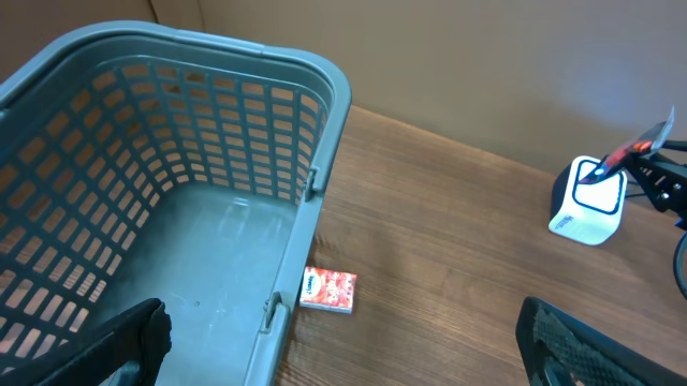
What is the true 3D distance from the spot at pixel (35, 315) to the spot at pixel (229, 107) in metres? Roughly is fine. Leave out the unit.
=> 0.31
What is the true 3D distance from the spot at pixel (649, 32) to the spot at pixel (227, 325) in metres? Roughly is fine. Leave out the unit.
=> 0.69
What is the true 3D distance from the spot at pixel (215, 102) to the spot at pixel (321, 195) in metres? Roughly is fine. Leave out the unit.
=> 0.23
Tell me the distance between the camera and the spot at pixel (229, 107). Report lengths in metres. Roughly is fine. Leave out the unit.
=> 0.42
